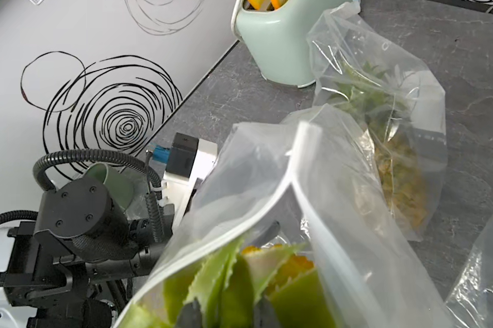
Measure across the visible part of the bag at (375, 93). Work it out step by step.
Physical size ≈ 22.9 cm
Endpoints: (321, 15), (441, 187)
Apparent size = √((441 − 321)² + (187 − 15)²) = 210 px
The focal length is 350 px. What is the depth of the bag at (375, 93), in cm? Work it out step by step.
Depth = focal length × physical size ÷ apparent size = 350 × 22.9 ÷ 210 = 38.2 cm
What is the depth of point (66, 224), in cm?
30.4
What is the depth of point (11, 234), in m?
0.36
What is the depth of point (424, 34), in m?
0.57
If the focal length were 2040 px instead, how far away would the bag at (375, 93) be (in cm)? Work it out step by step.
Depth = focal length × physical size ÷ apparent size = 2040 × 22.9 ÷ 210 = 222.5 cm
